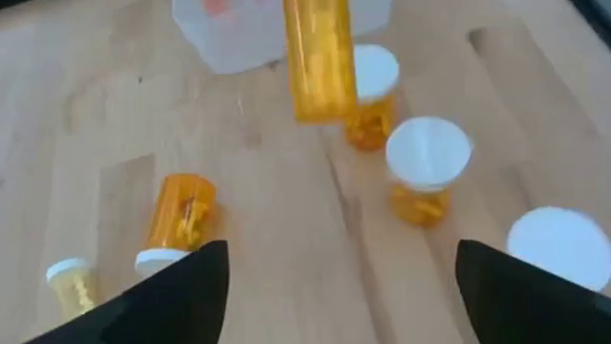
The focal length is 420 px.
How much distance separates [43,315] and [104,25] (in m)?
0.310

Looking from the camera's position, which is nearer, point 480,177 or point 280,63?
point 480,177

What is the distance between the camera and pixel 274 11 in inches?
13.21

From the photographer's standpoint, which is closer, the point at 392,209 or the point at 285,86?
the point at 392,209

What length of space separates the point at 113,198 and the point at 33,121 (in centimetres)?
14.2

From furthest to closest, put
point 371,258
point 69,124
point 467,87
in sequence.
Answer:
1. point 69,124
2. point 467,87
3. point 371,258

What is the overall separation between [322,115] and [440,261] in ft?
0.551

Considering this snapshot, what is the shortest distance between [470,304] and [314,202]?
0.683ft

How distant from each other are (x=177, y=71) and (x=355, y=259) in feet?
0.821

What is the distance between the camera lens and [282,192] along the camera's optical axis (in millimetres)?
313

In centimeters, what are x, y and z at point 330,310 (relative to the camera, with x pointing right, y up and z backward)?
(1.6, -8.7, -26.2)

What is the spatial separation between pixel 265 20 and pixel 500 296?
305 mm

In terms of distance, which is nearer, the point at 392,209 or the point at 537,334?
the point at 537,334

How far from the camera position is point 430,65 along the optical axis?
34.9 cm

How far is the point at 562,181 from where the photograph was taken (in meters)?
0.278

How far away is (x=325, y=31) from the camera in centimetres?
13.6

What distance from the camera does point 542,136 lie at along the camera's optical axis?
0.298 meters

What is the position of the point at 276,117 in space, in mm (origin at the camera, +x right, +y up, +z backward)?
(-24, 44, -351)

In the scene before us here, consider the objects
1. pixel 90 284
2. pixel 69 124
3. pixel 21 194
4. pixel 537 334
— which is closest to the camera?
pixel 537 334

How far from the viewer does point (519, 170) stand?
0.944 ft

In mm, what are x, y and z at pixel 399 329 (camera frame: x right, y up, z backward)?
(56, -94, -249)

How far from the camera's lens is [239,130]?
13.80 inches

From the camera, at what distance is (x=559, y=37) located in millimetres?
340
